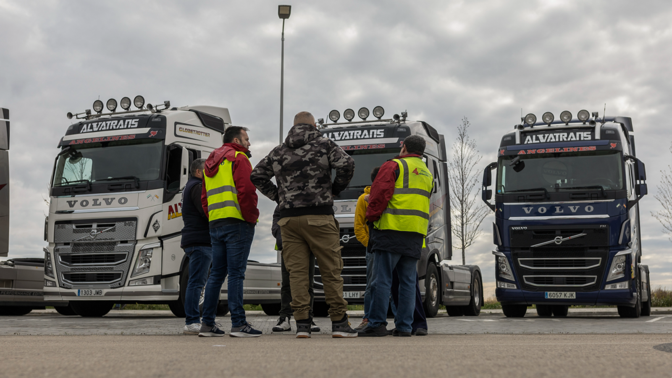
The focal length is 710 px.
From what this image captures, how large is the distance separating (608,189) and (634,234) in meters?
1.21

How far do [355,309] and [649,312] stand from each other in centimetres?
1051

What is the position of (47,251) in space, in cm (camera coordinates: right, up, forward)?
(-476, -103, 1170)

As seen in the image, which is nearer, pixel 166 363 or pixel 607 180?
pixel 166 363

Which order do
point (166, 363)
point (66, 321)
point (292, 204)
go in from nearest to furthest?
point (166, 363) → point (292, 204) → point (66, 321)

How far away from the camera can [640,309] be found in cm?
1279

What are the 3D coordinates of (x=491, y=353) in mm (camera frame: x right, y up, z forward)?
(987, -1043, 4496)

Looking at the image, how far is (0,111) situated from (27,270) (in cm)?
341

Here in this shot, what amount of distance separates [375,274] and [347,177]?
1173 millimetres

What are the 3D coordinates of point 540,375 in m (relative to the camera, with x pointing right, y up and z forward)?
(1.01, -0.91, 3.48)

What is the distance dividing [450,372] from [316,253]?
2929mm

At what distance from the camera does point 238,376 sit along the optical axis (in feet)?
11.2

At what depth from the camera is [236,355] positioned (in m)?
4.38

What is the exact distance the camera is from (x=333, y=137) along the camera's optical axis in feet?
38.9

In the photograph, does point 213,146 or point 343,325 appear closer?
point 343,325

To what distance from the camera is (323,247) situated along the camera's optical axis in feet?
20.7

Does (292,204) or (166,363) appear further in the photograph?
(292,204)

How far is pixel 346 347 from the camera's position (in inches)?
196

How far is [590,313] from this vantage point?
16.9 meters

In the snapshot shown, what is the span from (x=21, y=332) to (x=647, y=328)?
719 centimetres

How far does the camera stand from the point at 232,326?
6516 mm

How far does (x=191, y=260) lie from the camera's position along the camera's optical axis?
708 centimetres

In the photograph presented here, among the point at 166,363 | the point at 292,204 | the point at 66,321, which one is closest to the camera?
the point at 166,363
